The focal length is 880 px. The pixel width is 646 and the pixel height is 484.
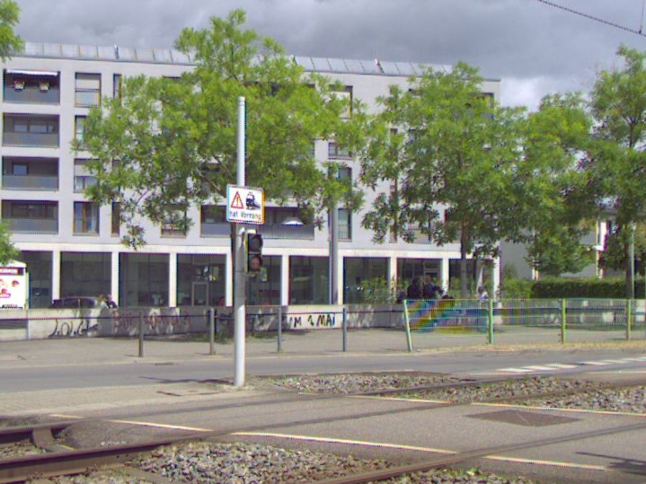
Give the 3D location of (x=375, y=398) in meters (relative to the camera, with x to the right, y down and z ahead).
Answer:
(0.59, 1.81, 10.95)

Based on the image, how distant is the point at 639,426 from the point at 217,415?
4.15m

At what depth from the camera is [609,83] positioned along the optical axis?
3111 centimetres

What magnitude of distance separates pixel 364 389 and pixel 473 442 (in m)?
3.71

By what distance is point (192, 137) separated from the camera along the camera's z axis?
21.5 meters

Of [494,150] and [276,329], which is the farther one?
[494,150]

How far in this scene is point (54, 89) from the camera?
57.2 meters

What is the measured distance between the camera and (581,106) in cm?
3133

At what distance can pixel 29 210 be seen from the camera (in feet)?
192

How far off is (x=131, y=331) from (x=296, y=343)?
14.9ft

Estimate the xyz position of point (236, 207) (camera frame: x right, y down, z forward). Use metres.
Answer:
(-1.25, -0.47, 12.68)

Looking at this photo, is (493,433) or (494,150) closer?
(493,433)

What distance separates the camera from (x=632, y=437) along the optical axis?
8624 mm

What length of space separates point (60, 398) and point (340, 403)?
3.35 meters

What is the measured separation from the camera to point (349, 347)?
61.8 feet

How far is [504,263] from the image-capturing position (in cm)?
7738

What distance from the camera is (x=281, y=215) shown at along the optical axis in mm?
62697

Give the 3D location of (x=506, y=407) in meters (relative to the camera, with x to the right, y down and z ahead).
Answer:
(1.99, 1.79, 10.46)

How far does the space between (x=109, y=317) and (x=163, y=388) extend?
1072 cm

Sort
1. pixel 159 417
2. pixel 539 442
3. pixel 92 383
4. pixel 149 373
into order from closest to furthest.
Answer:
1. pixel 539 442
2. pixel 159 417
3. pixel 92 383
4. pixel 149 373

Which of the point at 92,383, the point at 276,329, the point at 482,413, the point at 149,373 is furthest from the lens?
the point at 276,329

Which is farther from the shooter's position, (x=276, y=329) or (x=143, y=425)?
(x=276, y=329)

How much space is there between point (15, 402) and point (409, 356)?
8.91 metres
